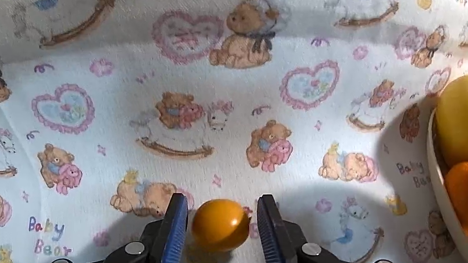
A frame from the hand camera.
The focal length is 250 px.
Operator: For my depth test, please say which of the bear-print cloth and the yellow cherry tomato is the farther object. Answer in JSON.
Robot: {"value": "yellow cherry tomato"}
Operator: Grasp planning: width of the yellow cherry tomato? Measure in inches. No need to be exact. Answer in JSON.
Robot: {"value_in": 1}
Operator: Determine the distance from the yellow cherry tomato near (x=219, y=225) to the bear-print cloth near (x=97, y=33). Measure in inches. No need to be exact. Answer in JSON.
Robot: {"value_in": 4}
